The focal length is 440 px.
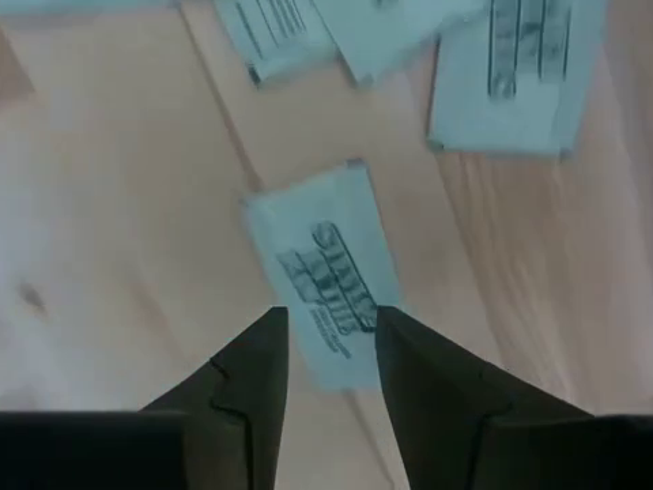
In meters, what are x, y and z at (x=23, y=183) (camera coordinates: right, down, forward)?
(-0.084, -0.017, 0.118)

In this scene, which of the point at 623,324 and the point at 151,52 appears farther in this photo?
the point at 623,324

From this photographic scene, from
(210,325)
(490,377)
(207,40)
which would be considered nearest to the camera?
(490,377)

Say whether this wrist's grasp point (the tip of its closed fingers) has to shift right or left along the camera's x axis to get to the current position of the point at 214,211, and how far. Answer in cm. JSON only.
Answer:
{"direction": "left", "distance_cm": 3.3}

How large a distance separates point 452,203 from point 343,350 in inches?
2.05

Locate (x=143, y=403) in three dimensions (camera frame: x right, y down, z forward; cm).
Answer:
(-5.8, 5.0, 13.7)

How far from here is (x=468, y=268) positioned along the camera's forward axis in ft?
0.410

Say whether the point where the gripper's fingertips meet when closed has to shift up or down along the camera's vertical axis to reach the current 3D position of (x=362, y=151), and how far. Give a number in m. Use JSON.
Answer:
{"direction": "up", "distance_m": 0.043}

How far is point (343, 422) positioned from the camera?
5.54 inches

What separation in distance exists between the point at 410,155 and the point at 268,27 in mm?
47

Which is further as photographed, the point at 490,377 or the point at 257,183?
the point at 257,183

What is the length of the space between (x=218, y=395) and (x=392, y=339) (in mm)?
43

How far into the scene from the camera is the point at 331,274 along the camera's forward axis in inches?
4.99

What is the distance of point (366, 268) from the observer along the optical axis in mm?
126

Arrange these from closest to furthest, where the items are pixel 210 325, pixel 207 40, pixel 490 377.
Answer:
pixel 490 377 < pixel 207 40 < pixel 210 325

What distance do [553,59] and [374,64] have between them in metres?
0.041

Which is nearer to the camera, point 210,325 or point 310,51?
point 310,51

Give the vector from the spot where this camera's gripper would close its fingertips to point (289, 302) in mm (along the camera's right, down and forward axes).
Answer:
(-13, -3, 19)

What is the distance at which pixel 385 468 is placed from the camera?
14.7 centimetres

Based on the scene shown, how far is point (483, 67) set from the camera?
0.359 feet

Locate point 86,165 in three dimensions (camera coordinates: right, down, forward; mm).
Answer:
(-65, -22, 117)

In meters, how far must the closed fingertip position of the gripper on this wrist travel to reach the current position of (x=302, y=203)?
0.033

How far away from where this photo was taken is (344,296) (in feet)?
0.422

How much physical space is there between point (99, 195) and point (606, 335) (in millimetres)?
146

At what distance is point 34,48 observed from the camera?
108mm

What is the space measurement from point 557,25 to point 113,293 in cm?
13.4

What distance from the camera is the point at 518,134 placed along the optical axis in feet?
0.375
